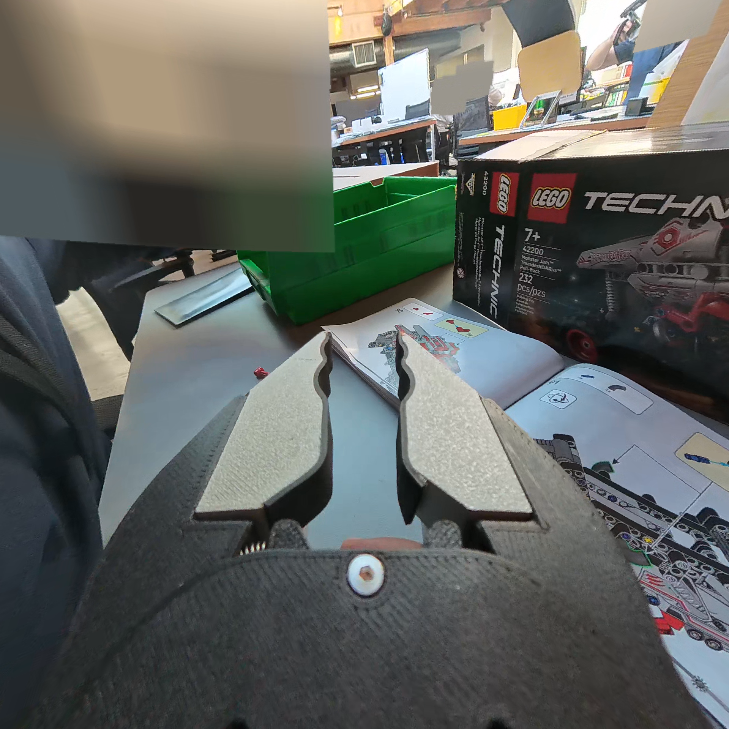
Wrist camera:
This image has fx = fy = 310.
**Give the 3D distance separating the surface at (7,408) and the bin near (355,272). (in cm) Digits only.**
30.9

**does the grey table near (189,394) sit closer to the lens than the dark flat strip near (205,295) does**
yes

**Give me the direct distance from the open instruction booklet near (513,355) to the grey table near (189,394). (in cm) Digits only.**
30.3

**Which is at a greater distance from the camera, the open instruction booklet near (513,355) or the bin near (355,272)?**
bin

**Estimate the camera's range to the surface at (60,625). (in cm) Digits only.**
16.8

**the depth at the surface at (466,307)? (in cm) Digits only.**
34.3

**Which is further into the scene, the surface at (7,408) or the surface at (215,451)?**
surface at (7,408)

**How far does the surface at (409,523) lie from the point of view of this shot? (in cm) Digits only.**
16.6

